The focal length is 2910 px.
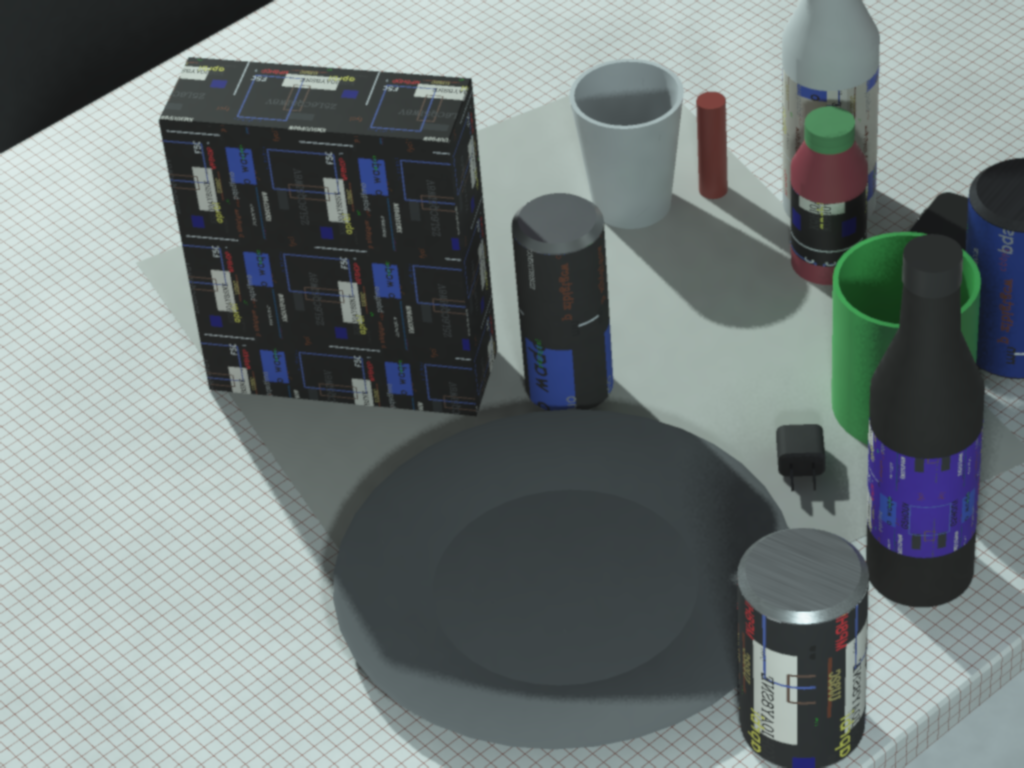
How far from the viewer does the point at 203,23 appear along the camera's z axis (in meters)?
3.392

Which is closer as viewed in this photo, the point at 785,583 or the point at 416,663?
the point at 785,583

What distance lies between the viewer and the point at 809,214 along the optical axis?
176.9 cm

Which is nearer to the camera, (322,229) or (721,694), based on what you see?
(721,694)

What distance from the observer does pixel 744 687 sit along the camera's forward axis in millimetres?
1507

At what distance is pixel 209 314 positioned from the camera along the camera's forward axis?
1.724m

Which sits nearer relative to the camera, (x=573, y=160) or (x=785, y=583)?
(x=785, y=583)

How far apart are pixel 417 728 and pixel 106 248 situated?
46.5cm

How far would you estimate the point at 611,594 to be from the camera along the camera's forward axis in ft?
5.312

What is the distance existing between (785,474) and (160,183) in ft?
1.622

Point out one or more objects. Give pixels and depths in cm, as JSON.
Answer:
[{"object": "cylinder", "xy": [712, 144], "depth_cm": 183.9}, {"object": "bottle", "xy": [827, 194], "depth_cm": 175.3}]

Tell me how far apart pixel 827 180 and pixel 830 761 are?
395mm

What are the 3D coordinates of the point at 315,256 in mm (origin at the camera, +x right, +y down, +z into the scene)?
(-113, -73, 1674)

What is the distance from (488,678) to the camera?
1577 mm

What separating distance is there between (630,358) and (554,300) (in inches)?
4.54

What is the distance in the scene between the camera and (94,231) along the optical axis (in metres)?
1.889

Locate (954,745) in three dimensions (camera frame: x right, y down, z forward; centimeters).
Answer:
(39.6, 32.4, 260.7)

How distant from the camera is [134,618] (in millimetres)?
1636
